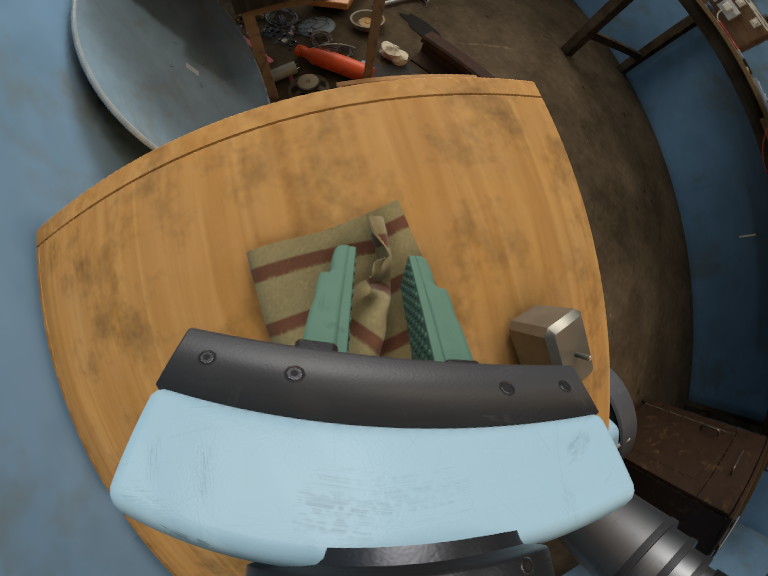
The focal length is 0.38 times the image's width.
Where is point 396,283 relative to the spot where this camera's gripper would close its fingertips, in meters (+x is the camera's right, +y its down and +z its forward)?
(0.010, 0.009, 0.011)

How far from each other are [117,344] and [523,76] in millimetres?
1296

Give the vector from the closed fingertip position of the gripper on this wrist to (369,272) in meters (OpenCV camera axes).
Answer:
(-0.005, 0.002, 0.007)

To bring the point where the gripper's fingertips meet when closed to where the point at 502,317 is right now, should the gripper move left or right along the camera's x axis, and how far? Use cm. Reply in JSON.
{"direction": "right", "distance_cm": 7.8}

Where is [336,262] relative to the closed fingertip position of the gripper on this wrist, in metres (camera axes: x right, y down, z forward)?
(-0.019, 0.000, -0.025)

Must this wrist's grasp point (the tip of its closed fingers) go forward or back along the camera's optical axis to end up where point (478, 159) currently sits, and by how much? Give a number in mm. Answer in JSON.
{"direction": "forward", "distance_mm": 19}

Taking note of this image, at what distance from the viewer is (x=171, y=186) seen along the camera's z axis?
0.144m

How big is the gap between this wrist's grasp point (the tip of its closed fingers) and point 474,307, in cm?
6.5

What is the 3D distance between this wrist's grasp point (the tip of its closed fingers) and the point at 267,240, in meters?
0.066

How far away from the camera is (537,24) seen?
83.4 centimetres

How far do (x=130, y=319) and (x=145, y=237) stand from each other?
0.182 feet

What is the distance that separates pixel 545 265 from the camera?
0.583 feet

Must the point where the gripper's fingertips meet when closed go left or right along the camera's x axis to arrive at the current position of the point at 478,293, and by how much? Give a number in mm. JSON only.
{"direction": "right", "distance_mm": 60}

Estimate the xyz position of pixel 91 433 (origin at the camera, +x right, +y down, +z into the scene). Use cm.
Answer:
(-24.5, 12.2, 13.0)

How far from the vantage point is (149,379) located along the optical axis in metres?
0.142

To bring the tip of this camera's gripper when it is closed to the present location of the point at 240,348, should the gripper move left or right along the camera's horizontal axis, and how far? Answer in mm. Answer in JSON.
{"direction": "left", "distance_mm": 30}

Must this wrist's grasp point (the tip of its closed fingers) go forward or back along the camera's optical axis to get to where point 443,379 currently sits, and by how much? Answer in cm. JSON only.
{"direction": "back", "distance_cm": 8.8}

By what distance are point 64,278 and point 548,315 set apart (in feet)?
1.147

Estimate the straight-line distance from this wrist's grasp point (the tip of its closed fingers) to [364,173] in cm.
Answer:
5.8

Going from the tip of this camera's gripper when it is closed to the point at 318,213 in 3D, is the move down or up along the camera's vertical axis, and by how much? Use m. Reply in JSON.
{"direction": "up", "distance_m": 0.031}
